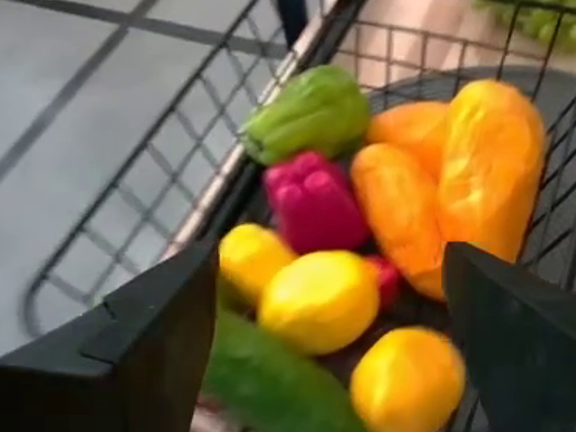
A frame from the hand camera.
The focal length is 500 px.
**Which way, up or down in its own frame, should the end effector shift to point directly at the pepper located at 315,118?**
down

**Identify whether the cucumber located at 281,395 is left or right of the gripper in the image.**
left

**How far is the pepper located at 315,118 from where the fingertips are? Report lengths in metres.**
0.236

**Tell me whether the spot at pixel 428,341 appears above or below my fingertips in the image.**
below

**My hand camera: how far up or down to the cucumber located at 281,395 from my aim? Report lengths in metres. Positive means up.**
-0.132

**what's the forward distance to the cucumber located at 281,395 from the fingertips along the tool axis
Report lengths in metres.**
0.101

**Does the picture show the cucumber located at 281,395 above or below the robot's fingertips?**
below

